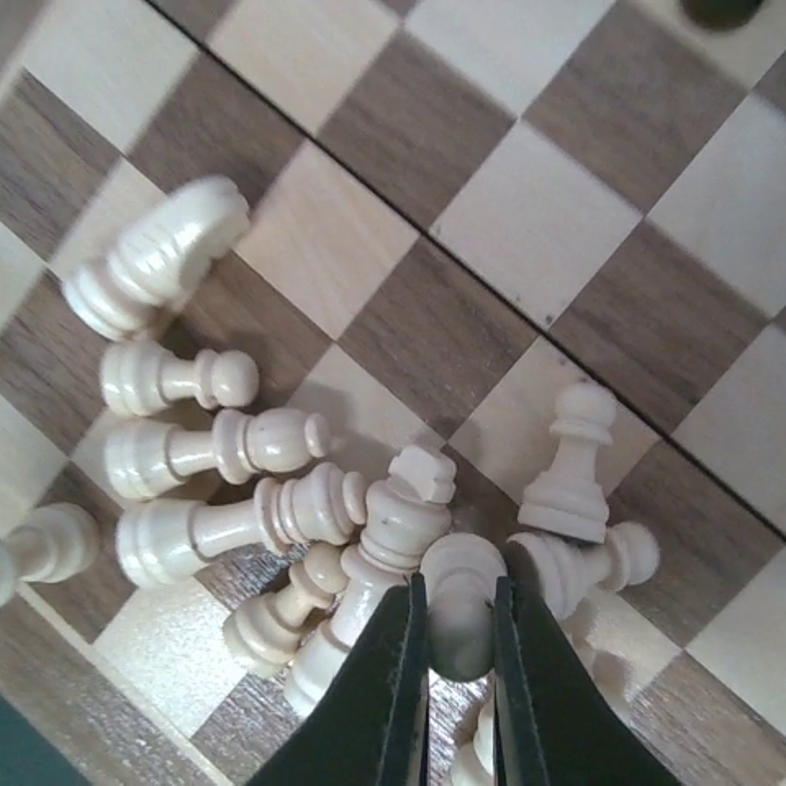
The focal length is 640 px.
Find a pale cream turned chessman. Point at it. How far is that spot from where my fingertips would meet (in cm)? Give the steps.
Where the fingertips would meet: at (459, 617), depth ≈ 9.6 cm
Pale cream turned chessman: at (169, 539), depth ≈ 12.2 cm
Ahead = object depth − fingertip depth = 12.2 − 9.6 = 2.6 cm
Right of the fingertips ≈ -5.5 cm
Down from the fingertips ≈ -0.6 cm
Total distance = √(ahead² + right² + down²) = √(2.6² + (-5.5)² + (-0.6)²) = 6.1 cm
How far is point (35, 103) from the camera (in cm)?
13.8
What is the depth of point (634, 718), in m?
0.126
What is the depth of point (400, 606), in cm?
8.1
